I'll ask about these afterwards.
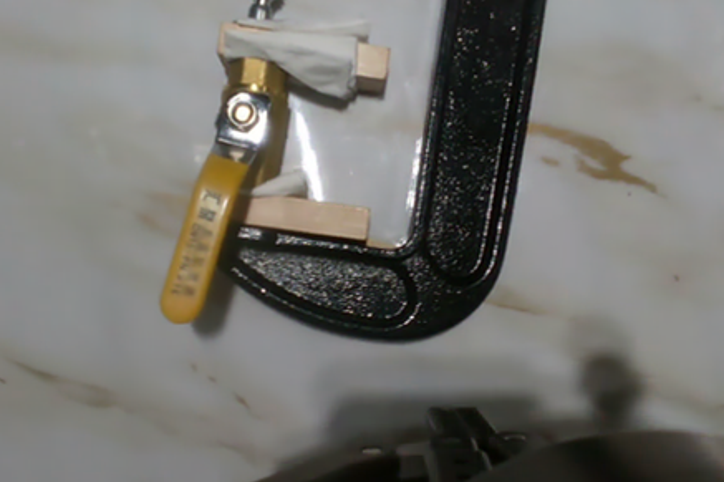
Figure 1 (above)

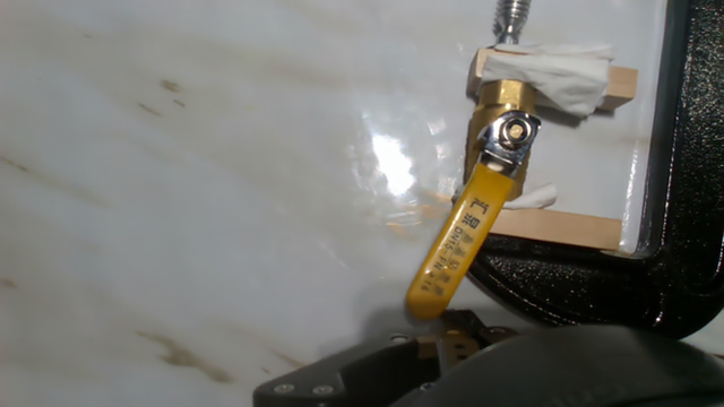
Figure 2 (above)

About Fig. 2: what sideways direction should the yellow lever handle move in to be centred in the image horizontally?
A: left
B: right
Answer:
A
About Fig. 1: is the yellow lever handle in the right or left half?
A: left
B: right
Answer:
A
